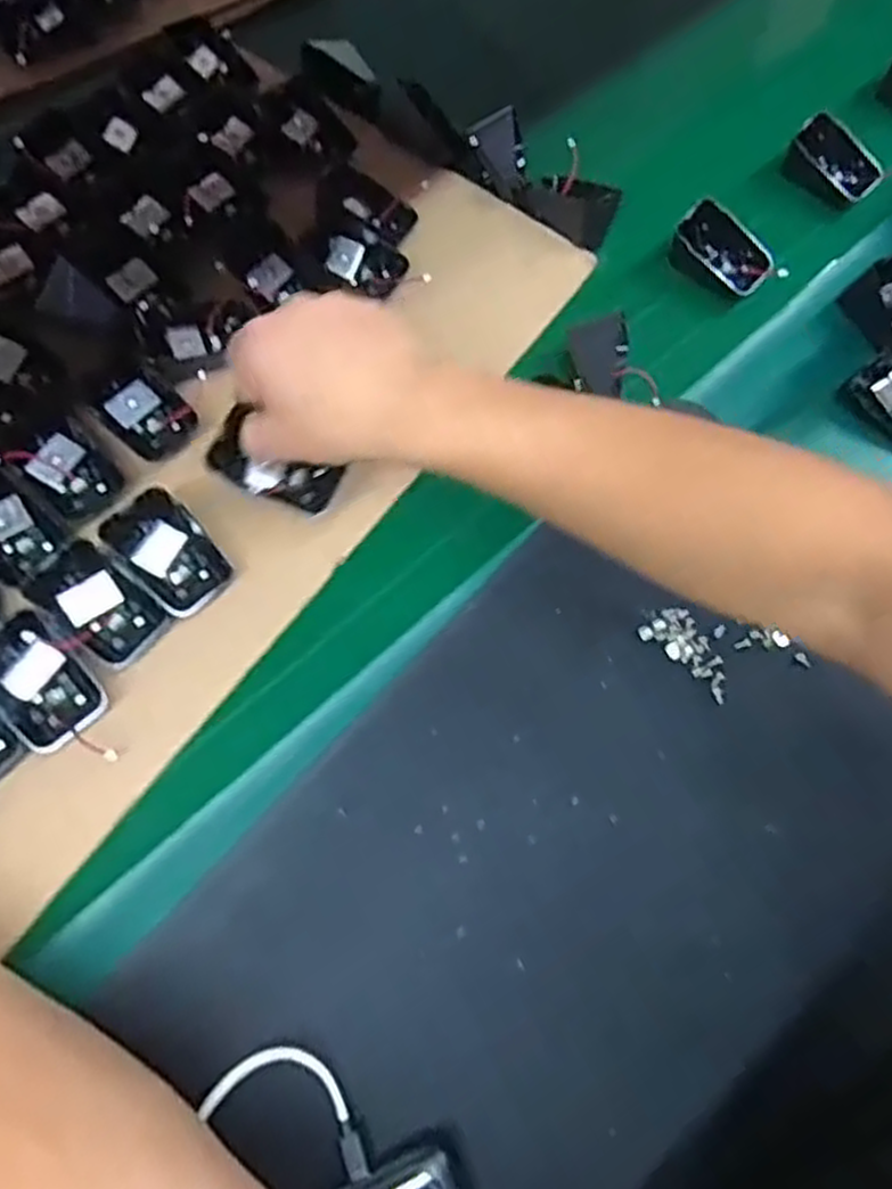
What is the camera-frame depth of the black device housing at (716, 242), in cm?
59.6
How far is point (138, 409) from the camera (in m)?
0.510
